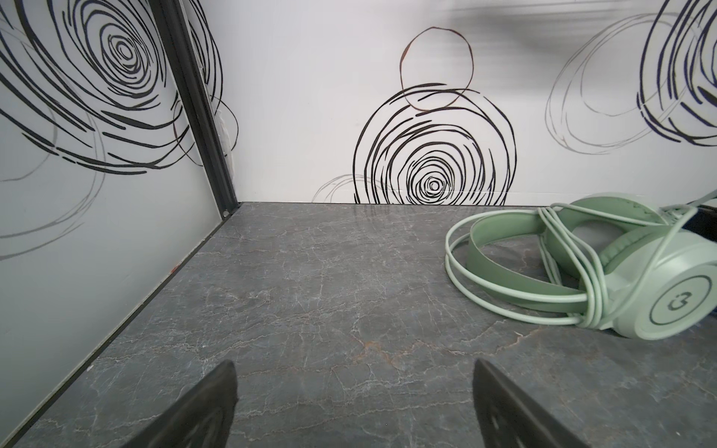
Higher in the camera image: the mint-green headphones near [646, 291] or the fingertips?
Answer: the mint-green headphones near [646, 291]
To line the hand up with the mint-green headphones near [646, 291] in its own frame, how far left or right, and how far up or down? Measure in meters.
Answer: right: 0.243 meters, then down: 0.049 meters
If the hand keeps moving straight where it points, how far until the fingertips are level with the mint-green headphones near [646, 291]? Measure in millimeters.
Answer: 98 millimeters
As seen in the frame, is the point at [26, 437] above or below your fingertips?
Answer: below
